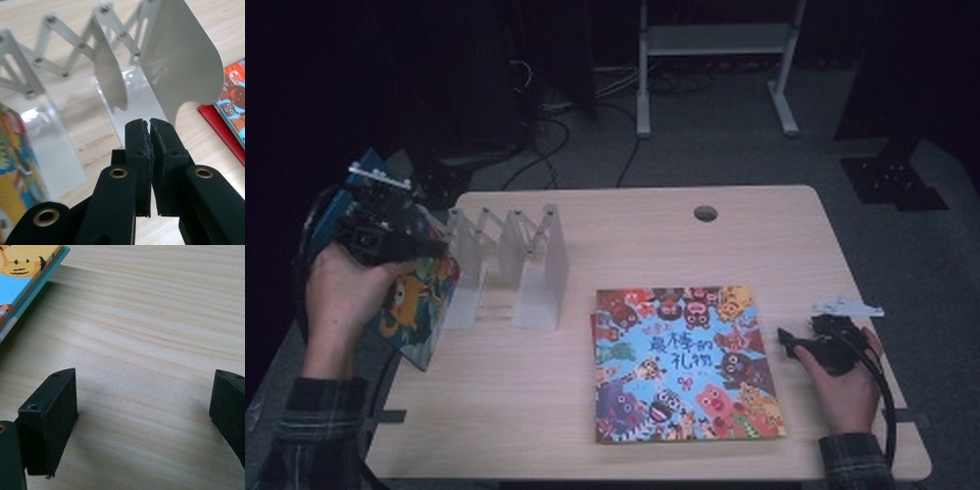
[request] Which is farther from the spot the photo was taken from, pixel (x=226, y=198) or pixel (x=11, y=152)?
[reply] pixel (x=11, y=152)
[request] How far is pixel (x=11, y=152) located from pixel (x=64, y=176) in inches?
[reply] 3.8
[request] I want to know how far pixel (x=86, y=143) is from pixel (x=51, y=131). I need it in inches.
[reply] 2.2
